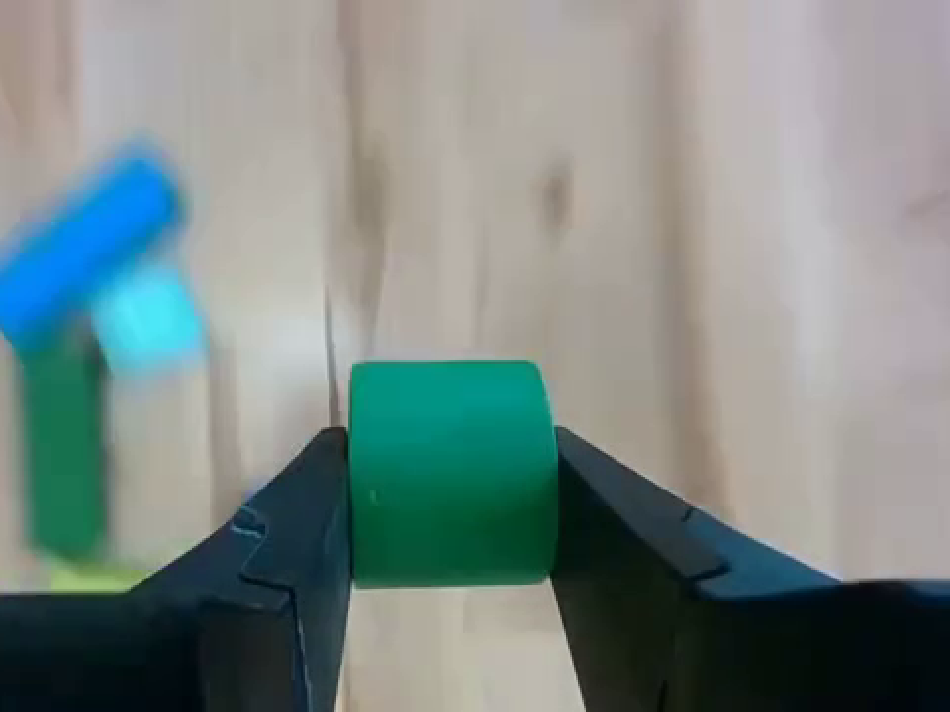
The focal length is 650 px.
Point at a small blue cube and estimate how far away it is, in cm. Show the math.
Location: (147, 323)
Opposite edges: (126, 273), (163, 365)
Apparent size = √((163 − 126)² + (365 − 273)²) = 99 px
True size ≈ 3.5 cm
Distance from the camera = focal length × true size / apparent size = 650 × 3.5 / 99 = 23.0 cm
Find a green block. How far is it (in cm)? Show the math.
Location: (64, 436)
Opposite edges: (59, 337), (67, 556)
Apparent size = √((67 − 59)² + (556 − 337)²) = 219 px
True size ≈ 7.7 cm
Distance from the camera = focal length × true size / apparent size = 650 × 7.7 / 219 = 22.9 cm
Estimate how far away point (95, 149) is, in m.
0.235
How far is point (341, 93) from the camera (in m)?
0.233
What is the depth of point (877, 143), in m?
0.225
